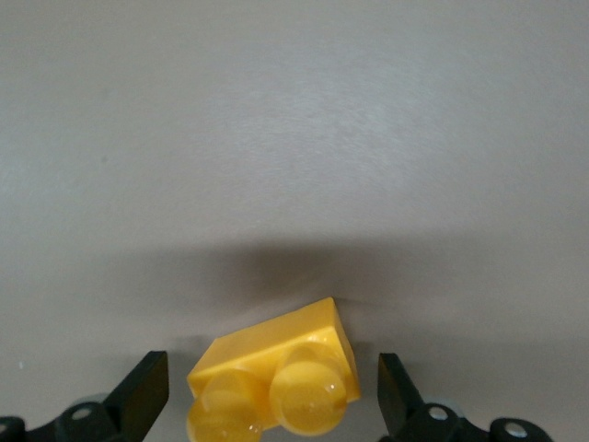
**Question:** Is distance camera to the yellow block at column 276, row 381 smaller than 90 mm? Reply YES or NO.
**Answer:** NO

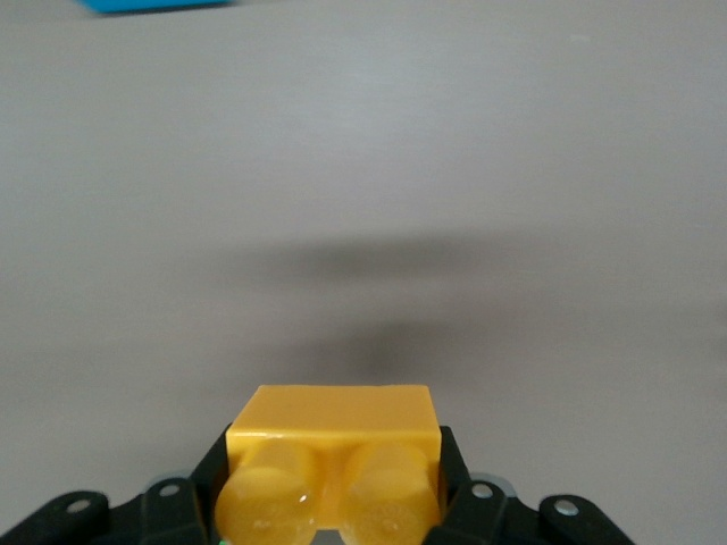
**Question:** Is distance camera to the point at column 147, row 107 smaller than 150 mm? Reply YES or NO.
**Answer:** NO

